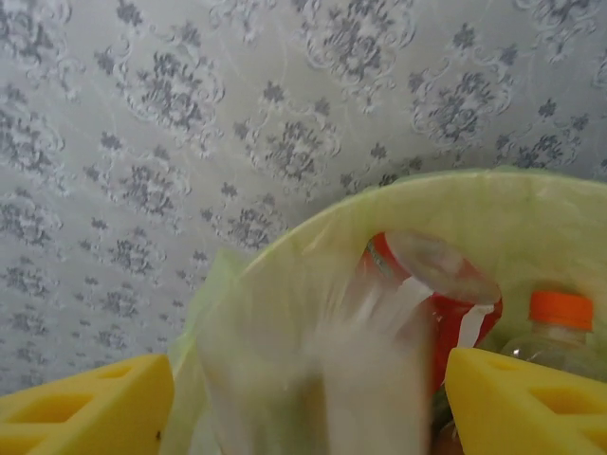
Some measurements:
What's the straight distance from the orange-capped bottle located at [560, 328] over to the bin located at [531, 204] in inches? Estimated: 3.0 inches.
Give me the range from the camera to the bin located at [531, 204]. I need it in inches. Somewhere near 7.4 inches.
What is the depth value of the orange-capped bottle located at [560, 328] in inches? The camera is 8.1 inches from the orange-capped bottle located at [560, 328].
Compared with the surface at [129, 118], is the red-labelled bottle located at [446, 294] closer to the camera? Yes.
